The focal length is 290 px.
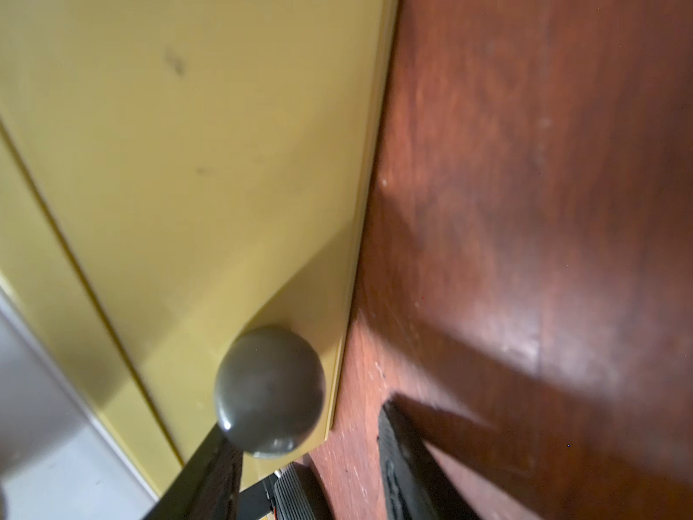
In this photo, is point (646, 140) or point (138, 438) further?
point (138, 438)

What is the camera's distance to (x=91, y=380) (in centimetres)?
5.9

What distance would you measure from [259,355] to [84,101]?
0.178ft

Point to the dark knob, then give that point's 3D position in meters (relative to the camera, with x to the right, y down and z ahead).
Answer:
(270, 390), at (-0.018, 0.028, 0.065)

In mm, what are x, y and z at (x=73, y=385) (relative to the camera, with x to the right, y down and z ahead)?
(-59, 26, 57)

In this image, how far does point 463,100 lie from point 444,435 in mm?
69

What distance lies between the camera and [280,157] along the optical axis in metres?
0.055

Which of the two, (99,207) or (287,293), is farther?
(287,293)

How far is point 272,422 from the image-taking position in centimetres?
6.5

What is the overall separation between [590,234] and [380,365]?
65 mm

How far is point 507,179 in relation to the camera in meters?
0.047

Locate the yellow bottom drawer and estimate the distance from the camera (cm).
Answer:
(181,157), 4.7 cm

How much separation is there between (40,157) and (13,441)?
2.45 inches

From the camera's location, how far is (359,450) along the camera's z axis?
0.124m

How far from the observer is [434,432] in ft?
0.255

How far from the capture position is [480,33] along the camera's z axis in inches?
1.75

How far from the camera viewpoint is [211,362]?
2.89 inches

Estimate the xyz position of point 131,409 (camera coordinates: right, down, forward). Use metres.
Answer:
(-0.054, 0.035, 0.069)

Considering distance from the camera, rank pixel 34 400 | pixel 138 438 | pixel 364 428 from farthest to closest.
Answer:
pixel 364 428 > pixel 138 438 > pixel 34 400
